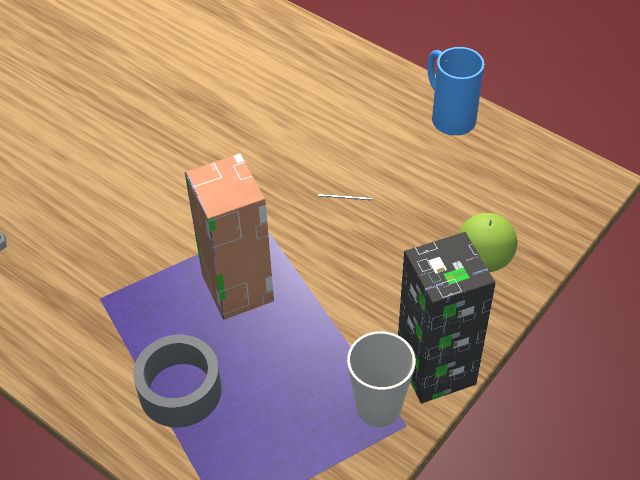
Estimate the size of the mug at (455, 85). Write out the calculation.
Physical size ~ 12.7 cm
Edges: (455, 47), (455, 135)
Apparent size = 135 - 47 = 88 px
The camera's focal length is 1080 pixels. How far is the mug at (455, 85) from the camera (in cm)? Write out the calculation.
Distance = focal length * physical size / apparent size = 1080 * 12.7 / 88 = 155.9 cm
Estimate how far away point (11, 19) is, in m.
1.75
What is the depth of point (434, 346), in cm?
120.6
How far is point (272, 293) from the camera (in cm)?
138.2
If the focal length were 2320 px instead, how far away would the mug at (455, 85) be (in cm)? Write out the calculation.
Distance = focal length * physical size / apparent size = 2320 * 12.7 / 88 = 334.8 cm
